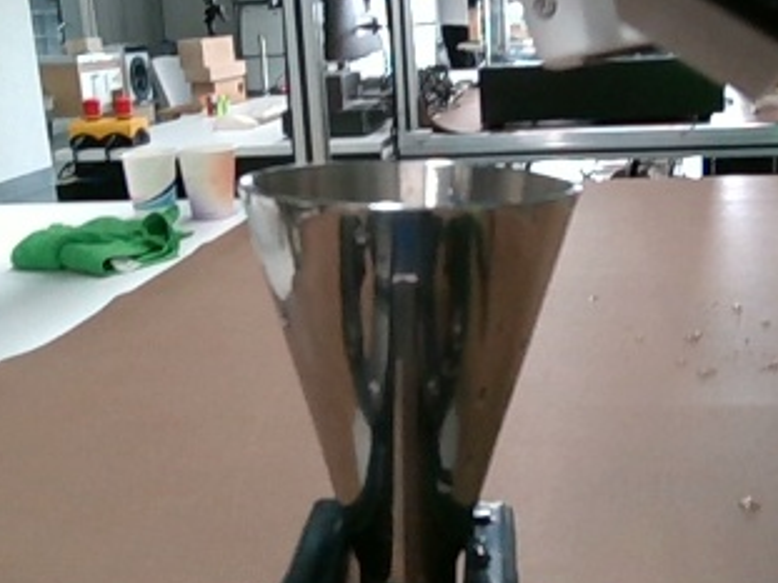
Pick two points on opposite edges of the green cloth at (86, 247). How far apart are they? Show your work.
True size ≈ 16.8 cm
Endpoints: (10, 255), (177, 239)
Size in pixels = sqrt((177 - 10)^2 + (255 - 239)^2) = 168 px
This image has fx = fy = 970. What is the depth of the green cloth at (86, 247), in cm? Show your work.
Depth = focal length * true size / size in pixels = 970 * 16.8 / 168 = 97.0 cm
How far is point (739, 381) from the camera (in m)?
0.585
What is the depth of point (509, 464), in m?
0.490
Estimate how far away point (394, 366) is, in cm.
12.1
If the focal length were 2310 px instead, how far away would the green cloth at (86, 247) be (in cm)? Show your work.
Depth = focal length * true size / size in pixels = 2310 * 16.8 / 168 = 231.0 cm
